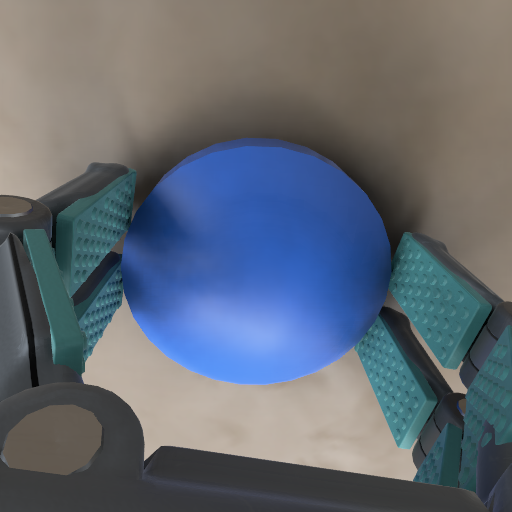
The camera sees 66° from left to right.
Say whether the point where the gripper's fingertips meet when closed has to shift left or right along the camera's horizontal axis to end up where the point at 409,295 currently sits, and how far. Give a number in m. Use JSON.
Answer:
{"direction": "right", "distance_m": 0.047}

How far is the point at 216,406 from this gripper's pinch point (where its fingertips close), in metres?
0.078

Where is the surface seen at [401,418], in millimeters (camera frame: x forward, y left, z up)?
(113, -42, -47)

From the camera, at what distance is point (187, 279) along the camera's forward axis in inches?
4.36

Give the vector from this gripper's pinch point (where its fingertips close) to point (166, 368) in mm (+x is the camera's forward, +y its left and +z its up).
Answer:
(37, 39, -39)

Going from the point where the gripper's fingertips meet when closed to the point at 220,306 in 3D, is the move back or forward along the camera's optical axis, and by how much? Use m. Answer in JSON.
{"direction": "back", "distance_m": 0.018}

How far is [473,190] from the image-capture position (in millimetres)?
135

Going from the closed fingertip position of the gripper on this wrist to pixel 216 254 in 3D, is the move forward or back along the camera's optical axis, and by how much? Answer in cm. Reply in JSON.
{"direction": "back", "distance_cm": 2.2}

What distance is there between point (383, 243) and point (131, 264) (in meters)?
0.080

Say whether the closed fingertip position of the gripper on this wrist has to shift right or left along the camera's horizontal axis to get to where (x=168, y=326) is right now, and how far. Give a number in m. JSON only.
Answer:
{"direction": "left", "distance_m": 0.027}

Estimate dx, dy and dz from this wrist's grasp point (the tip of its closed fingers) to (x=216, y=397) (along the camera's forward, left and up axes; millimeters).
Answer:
(44, 18, -54)

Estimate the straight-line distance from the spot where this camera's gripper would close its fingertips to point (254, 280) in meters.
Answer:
0.022

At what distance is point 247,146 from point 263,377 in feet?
0.240

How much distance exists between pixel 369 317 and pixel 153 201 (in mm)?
79

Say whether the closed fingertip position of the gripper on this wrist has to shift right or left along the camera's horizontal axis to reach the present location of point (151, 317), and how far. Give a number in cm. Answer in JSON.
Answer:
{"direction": "left", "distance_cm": 3.4}

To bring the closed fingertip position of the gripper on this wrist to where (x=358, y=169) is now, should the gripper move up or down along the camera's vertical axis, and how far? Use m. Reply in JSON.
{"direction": "up", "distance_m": 0.037}

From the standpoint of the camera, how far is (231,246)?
107 millimetres

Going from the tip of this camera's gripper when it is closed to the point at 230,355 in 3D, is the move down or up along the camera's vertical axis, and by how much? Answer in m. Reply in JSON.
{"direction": "down", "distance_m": 0.022}

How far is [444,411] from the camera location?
10.1cm

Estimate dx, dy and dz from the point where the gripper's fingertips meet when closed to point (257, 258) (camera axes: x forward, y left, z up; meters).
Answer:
(-0.022, 0.000, 0.008)
